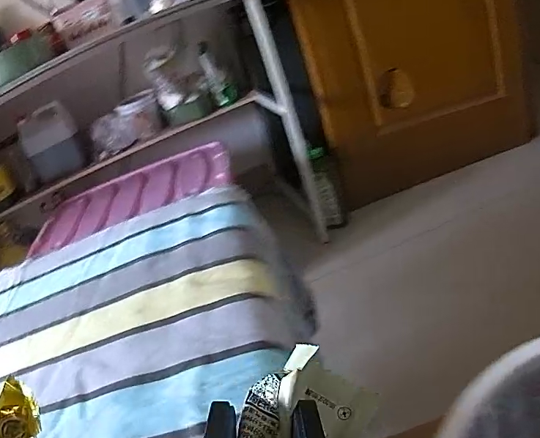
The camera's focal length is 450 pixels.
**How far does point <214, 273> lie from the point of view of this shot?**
Approximately 34.8 cm.

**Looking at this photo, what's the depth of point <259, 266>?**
35.5 cm, roughly.

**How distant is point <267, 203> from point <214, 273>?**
roughly 118.9 cm

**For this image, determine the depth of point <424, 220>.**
Roughly 122.2 cm.

